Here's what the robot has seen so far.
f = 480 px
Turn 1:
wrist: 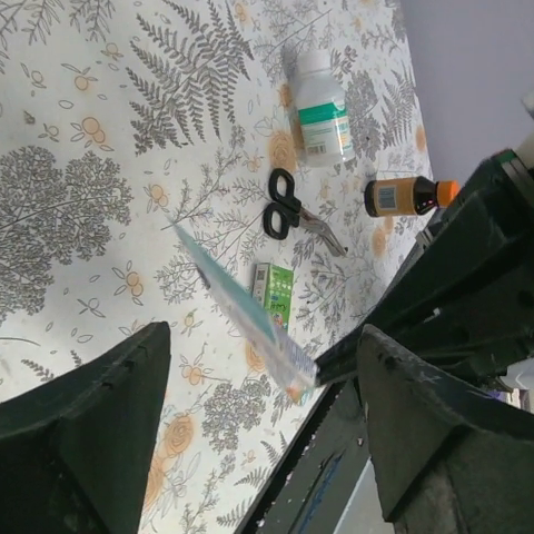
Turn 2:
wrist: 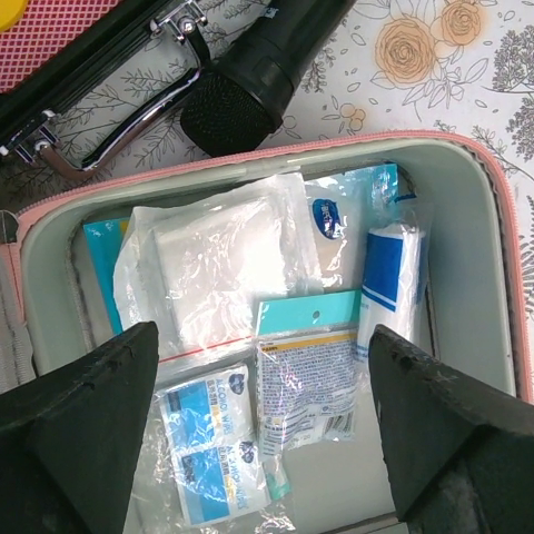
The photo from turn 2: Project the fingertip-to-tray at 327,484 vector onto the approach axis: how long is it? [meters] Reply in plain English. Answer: Around 0.012 m forward.
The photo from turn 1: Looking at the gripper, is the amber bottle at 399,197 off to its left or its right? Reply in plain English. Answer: Right, no doubt.
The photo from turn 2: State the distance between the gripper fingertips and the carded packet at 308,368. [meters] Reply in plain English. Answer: Close to 0.127 m.
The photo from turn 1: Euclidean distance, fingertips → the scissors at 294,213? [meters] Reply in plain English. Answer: 0.304 m from the fingertips.
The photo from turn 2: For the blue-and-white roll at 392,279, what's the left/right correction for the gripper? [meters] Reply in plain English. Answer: My estimate is 0.070 m to the right.
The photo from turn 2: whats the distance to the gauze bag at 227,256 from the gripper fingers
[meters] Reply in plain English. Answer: I'd put it at 0.100 m.
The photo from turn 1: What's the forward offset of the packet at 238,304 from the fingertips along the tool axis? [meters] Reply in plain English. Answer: Roughly 0.026 m.
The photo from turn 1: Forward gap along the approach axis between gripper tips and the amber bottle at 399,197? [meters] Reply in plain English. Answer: Approx. 0.336 m.
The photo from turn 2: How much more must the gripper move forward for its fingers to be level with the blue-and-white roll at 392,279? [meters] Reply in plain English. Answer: Something like 0.083 m.
